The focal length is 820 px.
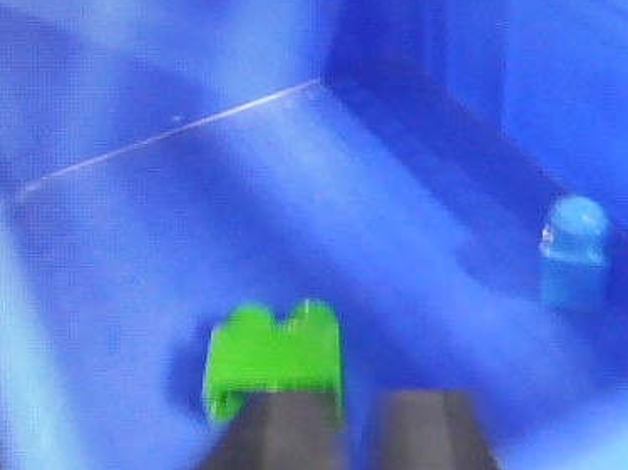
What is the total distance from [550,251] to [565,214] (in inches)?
0.87

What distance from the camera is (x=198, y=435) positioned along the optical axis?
0.407 m

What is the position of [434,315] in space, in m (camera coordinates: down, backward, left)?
(0.043, -0.443, -0.064)

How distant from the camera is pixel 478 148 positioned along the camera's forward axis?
53.0cm

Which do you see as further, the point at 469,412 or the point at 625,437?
the point at 625,437

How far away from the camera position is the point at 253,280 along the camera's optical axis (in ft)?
1.554

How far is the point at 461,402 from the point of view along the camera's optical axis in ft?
0.353

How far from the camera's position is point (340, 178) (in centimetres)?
52.7

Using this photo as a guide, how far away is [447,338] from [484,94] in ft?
0.597

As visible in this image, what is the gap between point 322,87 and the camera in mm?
592

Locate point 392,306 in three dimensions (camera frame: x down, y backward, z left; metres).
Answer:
(0.039, -0.450, -0.042)

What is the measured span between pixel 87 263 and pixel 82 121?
4.04 inches

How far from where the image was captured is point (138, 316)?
462 millimetres

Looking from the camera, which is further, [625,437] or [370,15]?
[370,15]

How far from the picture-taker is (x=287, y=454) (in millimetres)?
94

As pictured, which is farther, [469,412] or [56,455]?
[56,455]

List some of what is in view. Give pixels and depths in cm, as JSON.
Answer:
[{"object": "green block", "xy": [275, 357], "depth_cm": 40.0}, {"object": "blue block", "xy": [573, 251], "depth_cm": 41.1}]

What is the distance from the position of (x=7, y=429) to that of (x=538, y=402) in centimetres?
25.8
